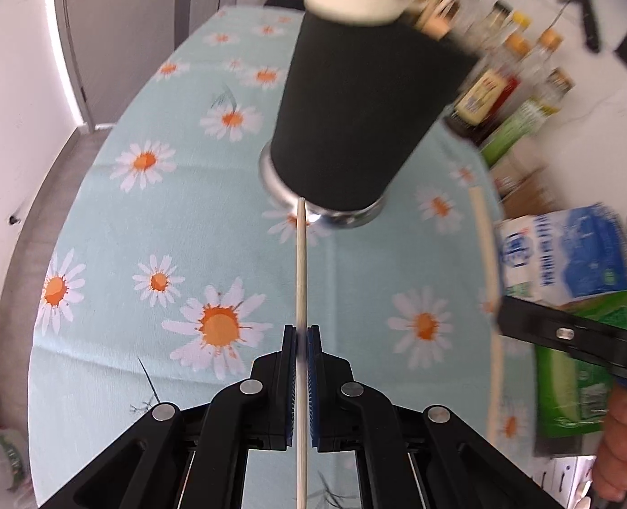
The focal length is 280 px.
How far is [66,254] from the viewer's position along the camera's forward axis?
0.15 meters

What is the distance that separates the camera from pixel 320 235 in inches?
8.60

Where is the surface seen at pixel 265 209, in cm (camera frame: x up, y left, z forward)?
(3.5, 3.7, 21.5)

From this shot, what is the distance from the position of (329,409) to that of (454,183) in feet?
1.03

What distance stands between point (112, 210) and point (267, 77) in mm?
250

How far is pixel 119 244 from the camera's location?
0.558ft

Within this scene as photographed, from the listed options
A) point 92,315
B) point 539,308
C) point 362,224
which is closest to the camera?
point 539,308

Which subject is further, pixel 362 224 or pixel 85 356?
pixel 362 224

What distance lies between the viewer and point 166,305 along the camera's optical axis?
0.536ft

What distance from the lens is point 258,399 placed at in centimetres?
7.2

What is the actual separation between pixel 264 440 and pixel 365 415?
29 millimetres

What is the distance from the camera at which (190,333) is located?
161 millimetres

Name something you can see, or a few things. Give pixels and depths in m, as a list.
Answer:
- thin pale chopstick [300,279]: 0.137 m

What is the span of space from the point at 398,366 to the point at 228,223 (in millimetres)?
166

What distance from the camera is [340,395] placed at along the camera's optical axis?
0.07m

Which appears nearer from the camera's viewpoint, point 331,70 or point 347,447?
point 347,447

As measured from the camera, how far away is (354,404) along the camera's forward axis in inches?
2.79

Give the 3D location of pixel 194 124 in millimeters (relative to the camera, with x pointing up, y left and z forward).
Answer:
(130, 117, 238)
